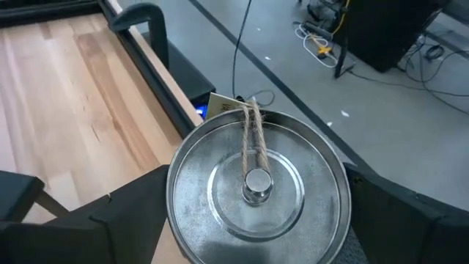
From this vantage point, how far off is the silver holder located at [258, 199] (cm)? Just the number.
9.9
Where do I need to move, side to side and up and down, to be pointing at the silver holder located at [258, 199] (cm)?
right 0.0; down 0.5
